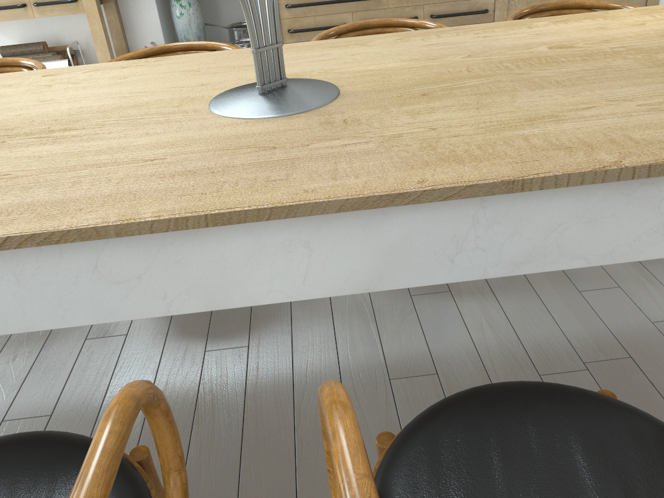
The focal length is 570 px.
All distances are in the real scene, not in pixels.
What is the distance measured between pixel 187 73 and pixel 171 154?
556mm

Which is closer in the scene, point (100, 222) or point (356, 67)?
point (100, 222)

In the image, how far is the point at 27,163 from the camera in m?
0.95

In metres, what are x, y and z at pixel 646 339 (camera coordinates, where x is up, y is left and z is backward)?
(-0.30, -0.88, -1.61)

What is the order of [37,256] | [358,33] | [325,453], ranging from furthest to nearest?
[358,33]
[37,256]
[325,453]

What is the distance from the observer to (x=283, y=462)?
1.35 metres

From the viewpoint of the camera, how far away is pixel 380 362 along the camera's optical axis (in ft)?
5.30

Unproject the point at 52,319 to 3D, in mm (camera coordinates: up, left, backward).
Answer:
(-130, 414, -851)

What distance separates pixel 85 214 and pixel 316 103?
49 centimetres

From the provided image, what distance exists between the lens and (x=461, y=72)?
1.21 meters

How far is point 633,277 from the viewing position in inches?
73.2

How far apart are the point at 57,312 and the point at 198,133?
38 cm

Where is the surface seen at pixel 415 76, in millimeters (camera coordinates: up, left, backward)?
(326, -177, -1208)

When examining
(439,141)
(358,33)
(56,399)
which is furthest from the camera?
(358,33)

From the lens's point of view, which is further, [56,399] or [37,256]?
[56,399]

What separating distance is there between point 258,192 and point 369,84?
516 millimetres

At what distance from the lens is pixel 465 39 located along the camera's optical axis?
148 cm

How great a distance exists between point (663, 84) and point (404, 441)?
777 mm

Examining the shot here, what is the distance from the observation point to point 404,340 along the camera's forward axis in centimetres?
169

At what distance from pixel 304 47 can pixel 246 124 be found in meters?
0.62

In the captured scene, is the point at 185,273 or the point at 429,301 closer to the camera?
the point at 185,273

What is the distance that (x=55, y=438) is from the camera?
2.74 ft

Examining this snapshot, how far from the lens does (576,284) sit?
185 cm
